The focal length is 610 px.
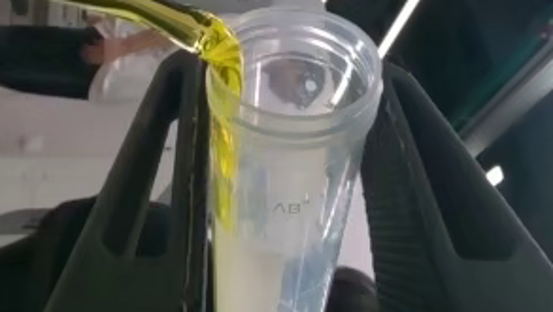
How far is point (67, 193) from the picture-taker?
1.86 meters

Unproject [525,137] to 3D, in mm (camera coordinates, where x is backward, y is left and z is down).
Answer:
(-4713, -1853, -152)

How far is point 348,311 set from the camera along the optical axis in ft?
3.00

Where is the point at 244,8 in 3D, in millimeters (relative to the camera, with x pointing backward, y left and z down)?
(-3558, 193, -871)

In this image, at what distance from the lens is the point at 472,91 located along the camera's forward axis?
15.434ft

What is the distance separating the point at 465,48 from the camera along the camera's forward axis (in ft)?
16.14

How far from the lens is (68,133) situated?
341.5 cm

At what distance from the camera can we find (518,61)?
4.06m

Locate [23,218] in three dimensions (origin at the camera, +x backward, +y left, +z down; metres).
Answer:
(-1.805, 0.757, 0.185)

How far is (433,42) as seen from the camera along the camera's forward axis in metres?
5.32

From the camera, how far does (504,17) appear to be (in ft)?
14.65

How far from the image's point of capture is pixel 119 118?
138.10 inches
